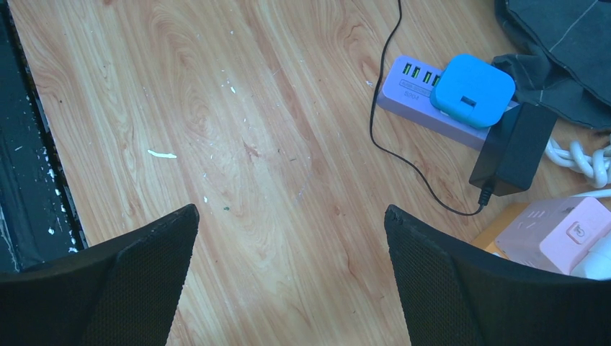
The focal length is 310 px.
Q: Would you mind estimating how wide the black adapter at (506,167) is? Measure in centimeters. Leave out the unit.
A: 4.7
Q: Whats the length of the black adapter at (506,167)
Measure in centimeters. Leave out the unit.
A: 8.2
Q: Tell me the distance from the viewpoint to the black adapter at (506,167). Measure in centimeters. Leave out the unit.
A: 25.0
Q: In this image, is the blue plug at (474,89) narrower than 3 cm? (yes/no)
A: no
